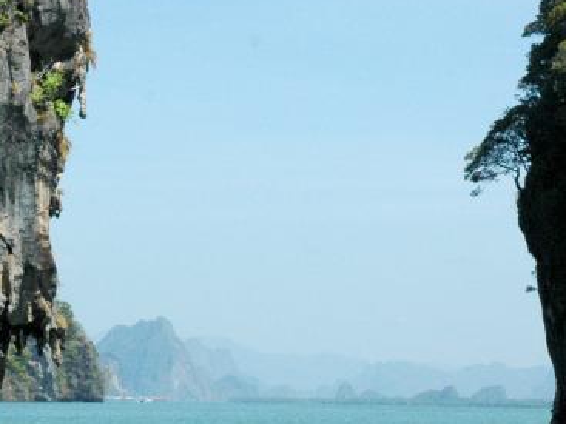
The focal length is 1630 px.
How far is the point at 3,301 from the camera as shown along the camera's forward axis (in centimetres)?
3895

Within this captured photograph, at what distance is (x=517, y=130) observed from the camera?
51.0 meters

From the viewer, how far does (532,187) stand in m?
48.9

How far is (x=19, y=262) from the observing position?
39.4 metres

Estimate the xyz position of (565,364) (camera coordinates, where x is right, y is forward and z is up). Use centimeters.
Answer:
(825, 4967, -448)

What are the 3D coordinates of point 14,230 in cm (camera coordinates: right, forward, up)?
(-651, 3926, -47)

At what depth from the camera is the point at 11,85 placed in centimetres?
3883

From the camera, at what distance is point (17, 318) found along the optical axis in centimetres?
3966

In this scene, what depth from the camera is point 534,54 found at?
1995 inches

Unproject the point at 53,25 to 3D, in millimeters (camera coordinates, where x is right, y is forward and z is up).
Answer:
(-5815, 40880, 4738)

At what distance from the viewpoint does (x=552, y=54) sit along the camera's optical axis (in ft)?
162

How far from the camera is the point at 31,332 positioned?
40680 millimetres
